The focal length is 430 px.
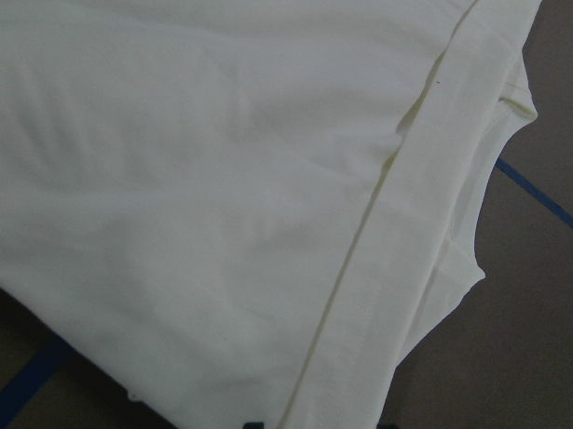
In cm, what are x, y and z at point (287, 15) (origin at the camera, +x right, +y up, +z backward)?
(0.1, 13.2, -28.4)

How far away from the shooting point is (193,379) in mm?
182

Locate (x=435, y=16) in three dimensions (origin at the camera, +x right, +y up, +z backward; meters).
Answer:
(0.124, 0.166, -0.360)

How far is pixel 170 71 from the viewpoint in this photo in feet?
0.759

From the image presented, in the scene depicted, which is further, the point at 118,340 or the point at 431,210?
the point at 431,210

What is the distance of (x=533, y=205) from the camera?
314 mm

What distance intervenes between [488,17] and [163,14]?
0.987ft

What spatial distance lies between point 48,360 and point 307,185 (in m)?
0.148

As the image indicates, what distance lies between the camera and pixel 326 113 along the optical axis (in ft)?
0.877

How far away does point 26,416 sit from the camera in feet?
0.526

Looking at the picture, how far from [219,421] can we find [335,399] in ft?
0.180

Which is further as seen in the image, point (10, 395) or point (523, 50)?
point (523, 50)

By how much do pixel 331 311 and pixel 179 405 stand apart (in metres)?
0.084

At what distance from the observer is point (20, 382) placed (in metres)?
0.164

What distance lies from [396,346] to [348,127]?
13.3cm

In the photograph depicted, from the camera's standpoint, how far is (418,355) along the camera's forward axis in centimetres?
23.1

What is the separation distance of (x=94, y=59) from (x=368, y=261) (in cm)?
17.7

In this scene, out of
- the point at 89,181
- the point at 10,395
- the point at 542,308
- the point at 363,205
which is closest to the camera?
the point at 10,395

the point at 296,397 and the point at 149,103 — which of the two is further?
the point at 149,103

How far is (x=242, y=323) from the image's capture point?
199mm

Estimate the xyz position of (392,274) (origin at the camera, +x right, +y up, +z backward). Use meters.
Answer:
(0.059, -0.033, -0.241)

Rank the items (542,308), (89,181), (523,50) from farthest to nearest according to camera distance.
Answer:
(523,50), (542,308), (89,181)

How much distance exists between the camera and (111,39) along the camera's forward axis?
223 mm
